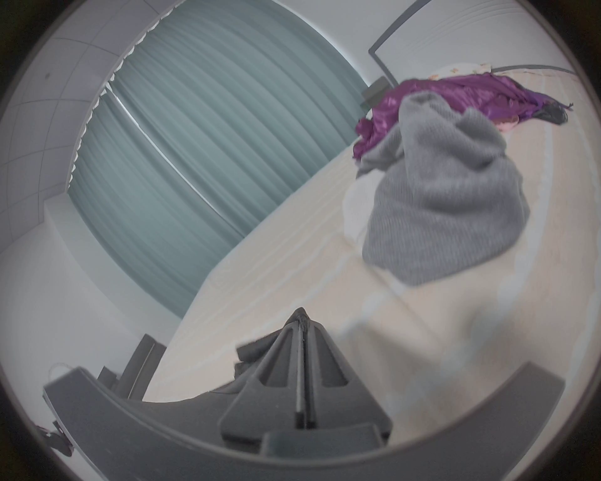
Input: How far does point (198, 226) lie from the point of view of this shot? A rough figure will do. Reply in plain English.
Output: 1.34 m or so.
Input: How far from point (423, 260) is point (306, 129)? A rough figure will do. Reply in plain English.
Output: Approximately 1.33 m.
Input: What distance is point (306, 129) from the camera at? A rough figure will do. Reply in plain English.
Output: Somewhere near 1.11 m.
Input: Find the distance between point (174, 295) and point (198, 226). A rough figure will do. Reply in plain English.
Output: About 1.05 m.
